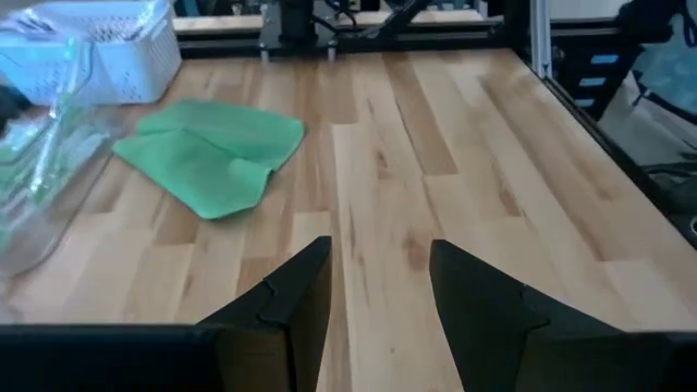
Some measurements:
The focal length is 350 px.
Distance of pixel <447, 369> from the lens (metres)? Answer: Around 0.245 metres
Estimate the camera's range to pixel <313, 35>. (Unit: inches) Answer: Around 22.5 inches
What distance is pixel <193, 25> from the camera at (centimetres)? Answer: Around 62.6 centimetres
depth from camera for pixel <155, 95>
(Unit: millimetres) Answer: Around 475 millimetres
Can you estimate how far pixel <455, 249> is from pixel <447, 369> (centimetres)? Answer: Around 18.7 centimetres
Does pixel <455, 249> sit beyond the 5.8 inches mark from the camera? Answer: No
